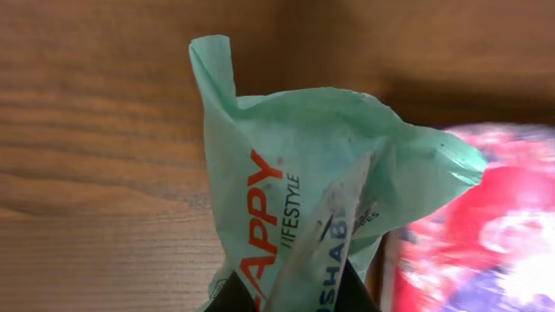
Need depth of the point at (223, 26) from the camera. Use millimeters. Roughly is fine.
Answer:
That's 183 mm.
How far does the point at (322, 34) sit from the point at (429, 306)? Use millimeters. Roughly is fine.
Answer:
Around 150 mm.
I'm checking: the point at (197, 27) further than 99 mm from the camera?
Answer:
yes
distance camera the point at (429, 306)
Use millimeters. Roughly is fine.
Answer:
137 mm, roughly.
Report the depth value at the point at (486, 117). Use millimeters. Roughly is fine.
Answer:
Around 198 mm.
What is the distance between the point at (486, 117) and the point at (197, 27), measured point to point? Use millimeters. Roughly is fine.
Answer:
It's about 184 mm.
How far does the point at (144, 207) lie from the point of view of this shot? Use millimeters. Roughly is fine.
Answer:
Its depth is about 182 mm.
